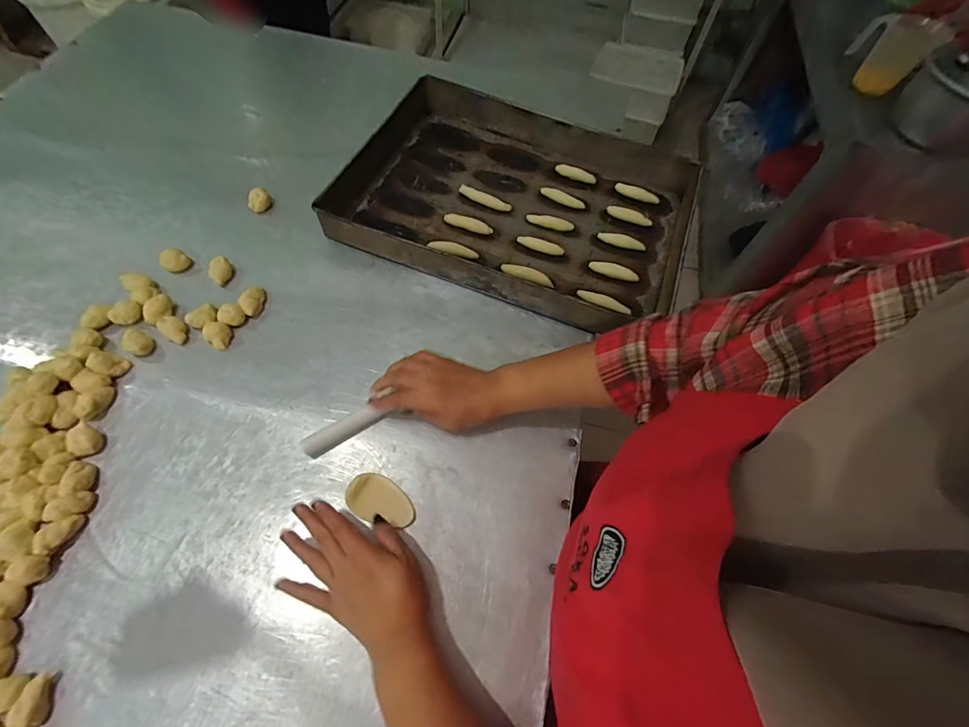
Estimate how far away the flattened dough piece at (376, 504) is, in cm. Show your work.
Opposite edges: (345, 503), (413, 503)
True size ≈ 7.4 cm
Size in the image = 413 − 345 = 68 px
Focal length ≈ 430 px
Depth = focal length × true size ÷ size in the image = 430 × 7.4 ÷ 68 = 46.8 cm
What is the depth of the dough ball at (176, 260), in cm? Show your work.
Opposite edges: (158, 260), (193, 261)
True size ≈ 4.8 cm
Size in the image = √((193 − 158)² + (261 − 260)²) = 35 px
Depth = focal length × true size ÷ size in the image = 430 × 4.8 ÷ 35 = 59.0 cm
